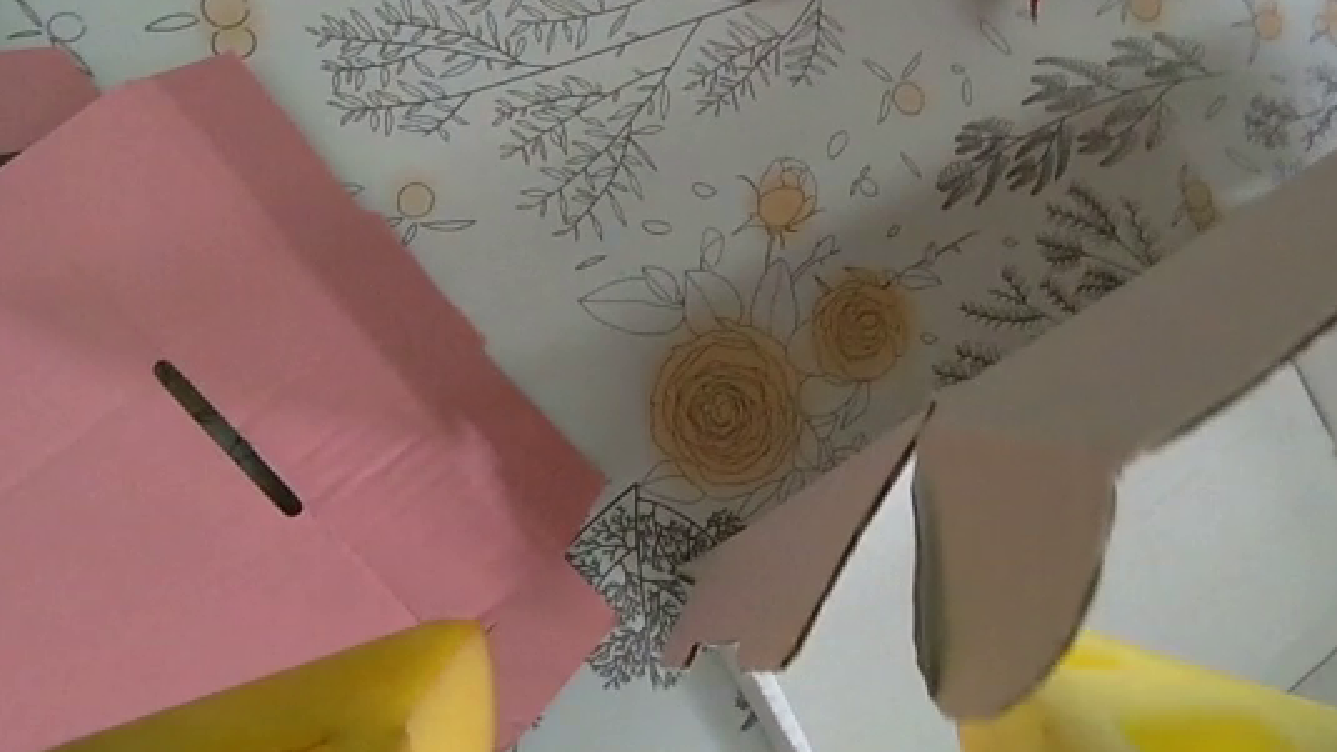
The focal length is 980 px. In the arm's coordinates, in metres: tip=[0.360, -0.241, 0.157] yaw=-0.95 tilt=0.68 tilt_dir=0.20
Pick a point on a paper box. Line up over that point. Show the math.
Paper box: at (218, 453)
Where the gripper would land: (547, 556)
Error right in the image ~ -0.065 m
Error up in the image ~ 0.023 m
Image right, in the arm's axes = (cos(yaw), sin(yaw)) = (cos(-0.95), sin(-0.95)) = (0.582, -0.813)
Image up, in the arm's axes = (-sin(yaw), cos(yaw)) = (0.813, 0.582)
Move = error right * image right + error up * image up = -0.065 * (0.582, -0.813) + 0.023 * (0.813, 0.582) = (-0.019, 0.066) m
Target = tip + move = (0.360, -0.241) + (-0.019, 0.066) = (0.341, -0.175) m
Length of the move = sqrt((-0.019)**2 + 0.066**2) = 0.069 m
Lined up to begin with (within 0.02 m)? 0.069 >= 0.02, so no
